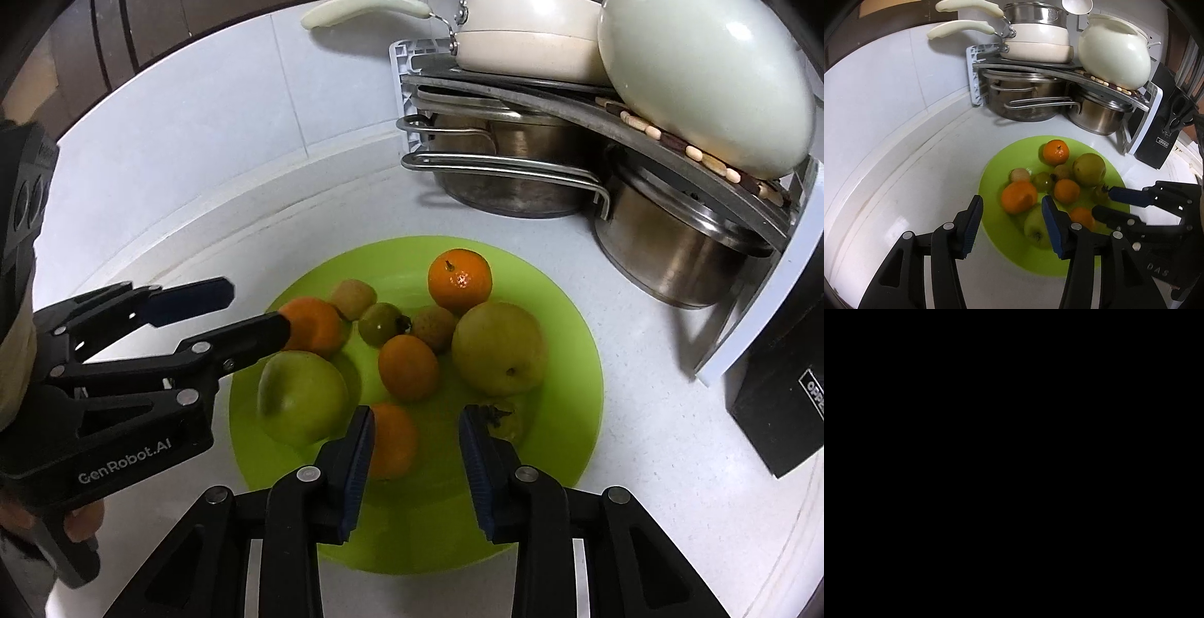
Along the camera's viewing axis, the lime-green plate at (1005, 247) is 0.135 metres out.
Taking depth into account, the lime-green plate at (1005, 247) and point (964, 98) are 0.335 metres apart.
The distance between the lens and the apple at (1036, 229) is 0.126 metres.
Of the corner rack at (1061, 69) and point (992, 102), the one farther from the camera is point (992, 102).
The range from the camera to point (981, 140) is 0.278 metres.
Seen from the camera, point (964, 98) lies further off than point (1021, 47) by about 0.114 metres.
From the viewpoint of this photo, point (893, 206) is 0.172 metres away.
